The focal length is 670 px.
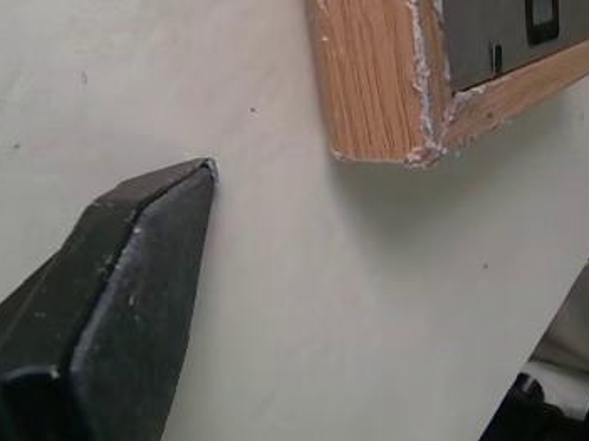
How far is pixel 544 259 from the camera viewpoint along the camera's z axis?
0.695ft

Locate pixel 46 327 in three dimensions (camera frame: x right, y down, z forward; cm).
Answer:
(-2.4, 1.0, 6.8)

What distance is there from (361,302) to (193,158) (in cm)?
5.3

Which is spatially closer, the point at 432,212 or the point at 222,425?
the point at 222,425

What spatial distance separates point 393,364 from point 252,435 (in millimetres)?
42

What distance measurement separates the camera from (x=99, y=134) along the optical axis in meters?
0.091

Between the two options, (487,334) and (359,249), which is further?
(487,334)

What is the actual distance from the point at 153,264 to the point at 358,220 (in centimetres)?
6.1

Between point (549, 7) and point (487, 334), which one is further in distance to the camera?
point (487, 334)

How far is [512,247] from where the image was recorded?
7.53 inches

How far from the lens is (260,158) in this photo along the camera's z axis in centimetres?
11.3

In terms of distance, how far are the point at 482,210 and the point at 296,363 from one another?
76 millimetres

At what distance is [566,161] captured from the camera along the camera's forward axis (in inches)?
8.60

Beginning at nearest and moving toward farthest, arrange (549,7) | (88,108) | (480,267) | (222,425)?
(88,108), (222,425), (549,7), (480,267)

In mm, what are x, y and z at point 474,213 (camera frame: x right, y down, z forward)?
(47, -2, 171)

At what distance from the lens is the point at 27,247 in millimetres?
86

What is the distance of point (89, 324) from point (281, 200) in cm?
5.4

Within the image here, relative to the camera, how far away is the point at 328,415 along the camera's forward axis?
0.439 ft

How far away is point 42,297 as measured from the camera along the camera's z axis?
0.072m

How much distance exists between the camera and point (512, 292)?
7.63 inches

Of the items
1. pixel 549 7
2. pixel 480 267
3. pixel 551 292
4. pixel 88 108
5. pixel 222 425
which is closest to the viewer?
pixel 88 108

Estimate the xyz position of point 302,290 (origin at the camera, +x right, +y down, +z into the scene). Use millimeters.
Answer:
(2, 13, 124)
